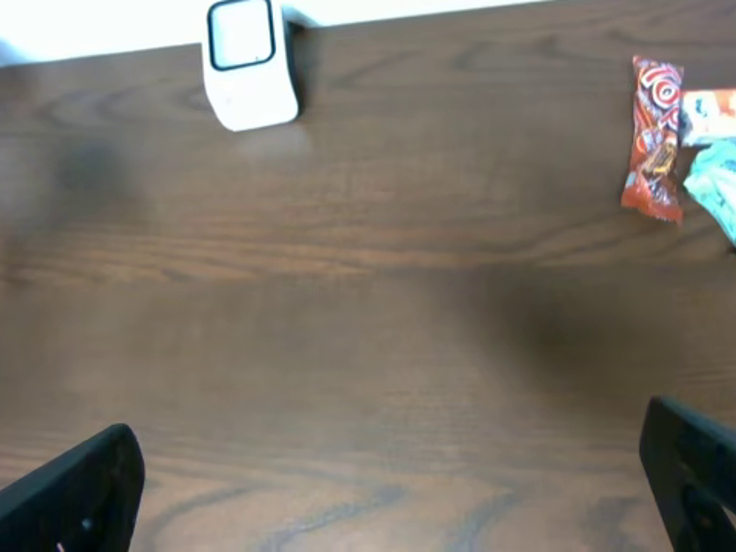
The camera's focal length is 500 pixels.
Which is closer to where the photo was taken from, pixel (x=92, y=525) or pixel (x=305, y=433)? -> Going with pixel (x=92, y=525).
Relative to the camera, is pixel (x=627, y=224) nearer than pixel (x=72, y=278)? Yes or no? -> Yes
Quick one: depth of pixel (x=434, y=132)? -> It's roughly 50.5 centimetres from the lens.
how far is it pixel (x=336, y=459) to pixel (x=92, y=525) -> Roughly 30.7 centimetres.
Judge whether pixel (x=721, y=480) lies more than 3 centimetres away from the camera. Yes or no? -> Yes
